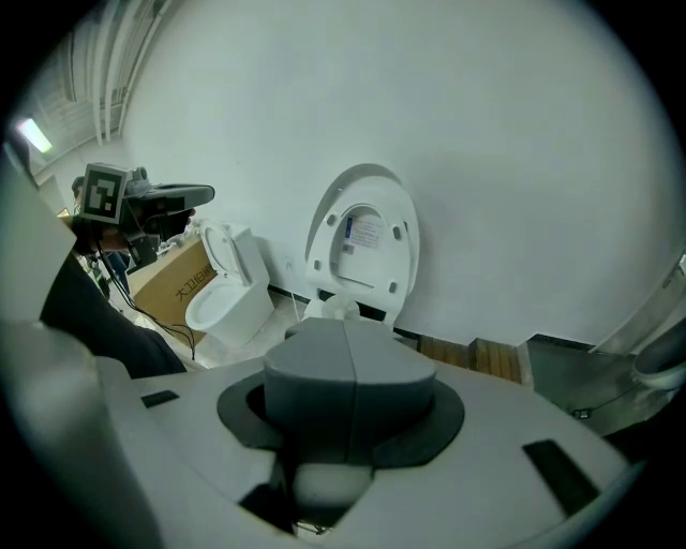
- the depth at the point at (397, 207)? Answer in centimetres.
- It's roughly 46.0 centimetres from the lens.
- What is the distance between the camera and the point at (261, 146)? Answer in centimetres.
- About 56.8 centimetres from the camera.
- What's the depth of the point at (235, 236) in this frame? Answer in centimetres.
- It's roughly 75.4 centimetres from the lens.
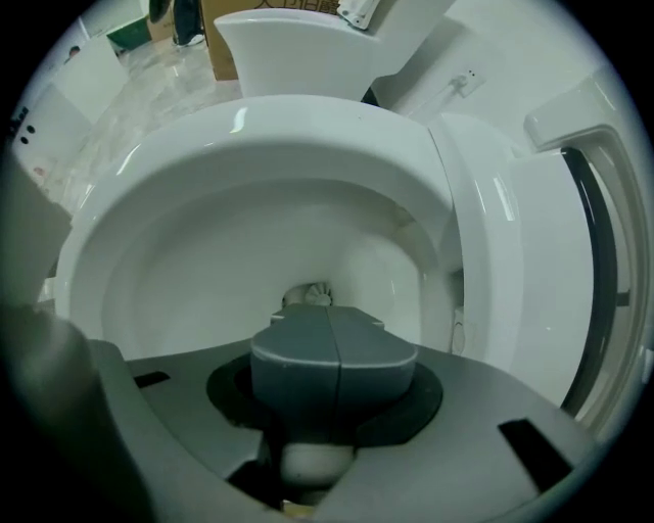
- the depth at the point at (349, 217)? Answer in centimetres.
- It's roughly 18.9 centimetres from the lens.
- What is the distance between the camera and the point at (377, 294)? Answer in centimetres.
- About 23.0 centimetres from the camera.
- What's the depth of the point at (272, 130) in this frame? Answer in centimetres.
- It's roughly 7.6 centimetres from the lens.
